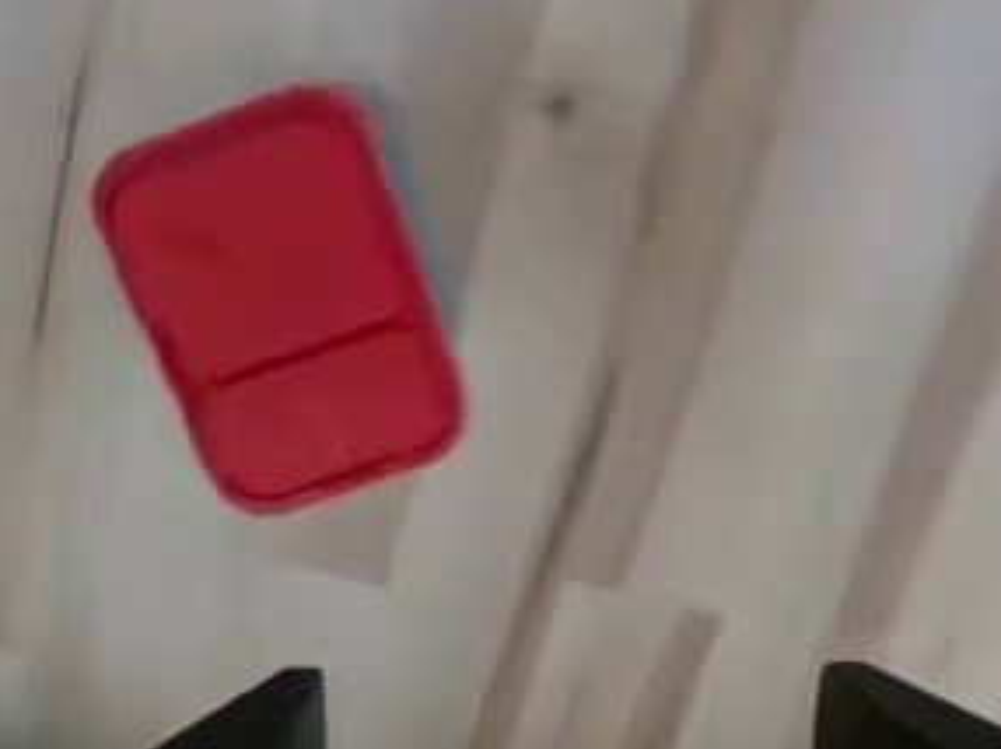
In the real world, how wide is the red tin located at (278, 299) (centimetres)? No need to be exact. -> Something like 5 centimetres.
